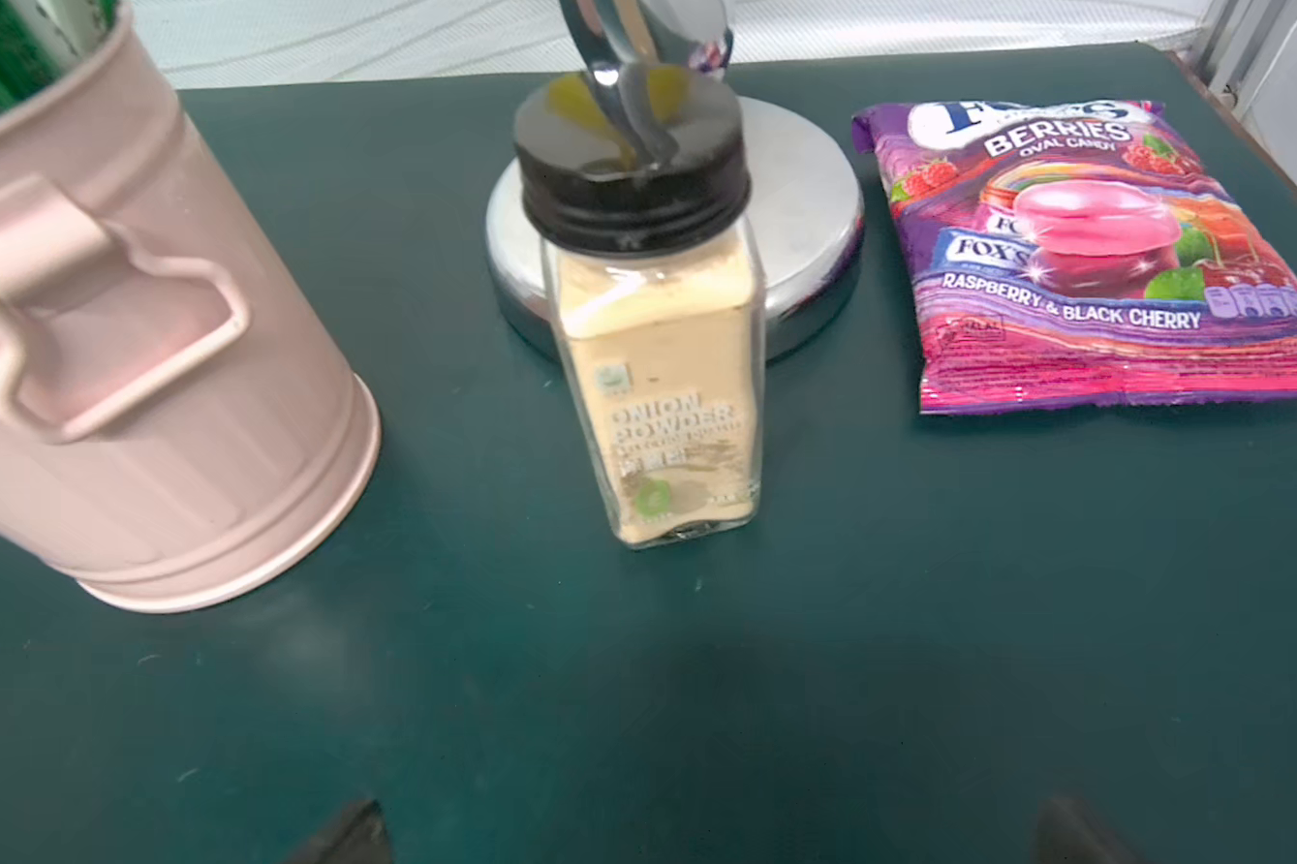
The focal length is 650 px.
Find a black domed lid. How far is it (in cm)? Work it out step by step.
Pixel: (633, 168)
Endpoints: (521, 175), (743, 147)
Apparent span = √((743 - 521)² + (175 - 147)²) = 224 px
Actual span ≈ 4.5 cm
Depth = focal length · actual span / apparent span = 650 · 4.5 / 224 = 13.1 cm
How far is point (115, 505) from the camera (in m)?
0.168
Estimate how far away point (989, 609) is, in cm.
18.8
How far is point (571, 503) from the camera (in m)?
0.212
